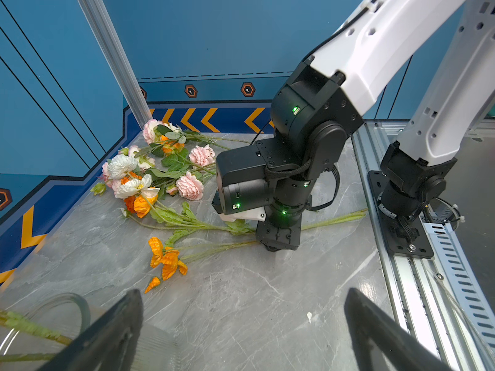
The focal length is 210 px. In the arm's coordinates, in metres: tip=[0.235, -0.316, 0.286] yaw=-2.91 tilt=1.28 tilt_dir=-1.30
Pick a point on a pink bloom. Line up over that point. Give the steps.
Pink bloom: pixel (191, 188)
Where the gripper would land: below the image
Gap right in the image ≈ -0.149 m
Gap up in the image ≈ 0.308 m
Image right, in the arm's axes = (cos(yaw), sin(yaw)) = (cos(-2.91), sin(-2.91)) = (-0.973, -0.230)
Image up, in the arm's axes = (-sin(yaw), cos(yaw)) = (0.230, -0.973)
Move = gap right · image right + gap up · image up = -0.149 · (-0.973, -0.230) + 0.308 · (0.230, -0.973) = (0.216, -0.265) m
Target = tip + move = (0.235, -0.316) + (0.216, -0.265) = (0.451, -0.581) m
Distance to move = √(0.216² + (-0.265)²) = 0.342 m
Lined up already (within 0.02 m)? 0.342 ≥ 0.02, so no
